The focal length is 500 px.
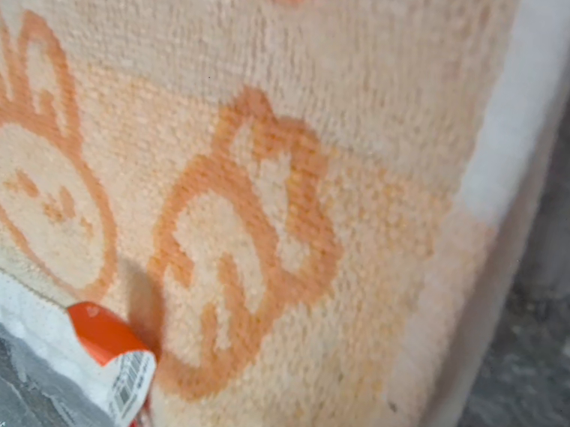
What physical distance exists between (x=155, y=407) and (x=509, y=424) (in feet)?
0.248

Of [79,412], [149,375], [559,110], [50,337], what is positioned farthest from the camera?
[79,412]

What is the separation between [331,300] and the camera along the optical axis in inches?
3.10

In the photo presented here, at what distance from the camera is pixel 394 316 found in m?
0.074

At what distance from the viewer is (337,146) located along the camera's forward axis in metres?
0.070

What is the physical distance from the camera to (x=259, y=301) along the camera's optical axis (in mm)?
88

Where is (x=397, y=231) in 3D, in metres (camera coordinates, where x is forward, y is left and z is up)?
(0.069, -0.016, -0.002)

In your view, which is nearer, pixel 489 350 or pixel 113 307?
pixel 489 350

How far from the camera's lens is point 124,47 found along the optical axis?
86 mm

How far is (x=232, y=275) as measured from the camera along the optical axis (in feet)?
0.296

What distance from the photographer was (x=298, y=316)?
83 millimetres

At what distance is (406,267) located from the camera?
0.231 ft

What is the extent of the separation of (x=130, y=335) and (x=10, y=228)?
0.148 feet

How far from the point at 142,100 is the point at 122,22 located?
0.012 metres

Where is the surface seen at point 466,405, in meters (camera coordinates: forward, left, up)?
(0.081, -0.030, -0.030)

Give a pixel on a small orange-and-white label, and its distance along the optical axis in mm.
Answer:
(123, 371), 118 mm

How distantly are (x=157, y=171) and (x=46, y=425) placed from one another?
0.467ft

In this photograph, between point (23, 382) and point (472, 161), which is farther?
point (23, 382)
